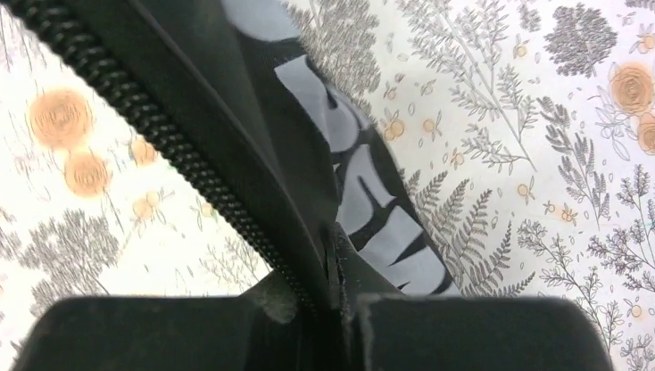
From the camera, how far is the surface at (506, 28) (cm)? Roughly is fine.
29
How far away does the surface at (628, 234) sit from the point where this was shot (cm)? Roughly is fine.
30
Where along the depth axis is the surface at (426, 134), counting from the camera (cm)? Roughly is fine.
28
